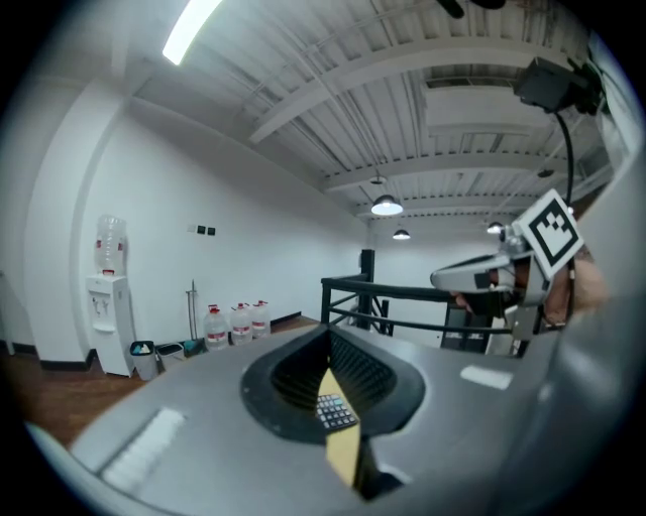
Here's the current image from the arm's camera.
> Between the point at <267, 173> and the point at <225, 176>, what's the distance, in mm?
672 millimetres.
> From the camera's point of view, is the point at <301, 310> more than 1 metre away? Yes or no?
Yes.
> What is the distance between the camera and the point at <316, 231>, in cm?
314.0 centimetres.
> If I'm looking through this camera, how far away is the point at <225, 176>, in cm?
155.7 centimetres.
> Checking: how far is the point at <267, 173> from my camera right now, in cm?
206.1 centimetres.
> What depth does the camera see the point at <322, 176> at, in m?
3.129 metres.
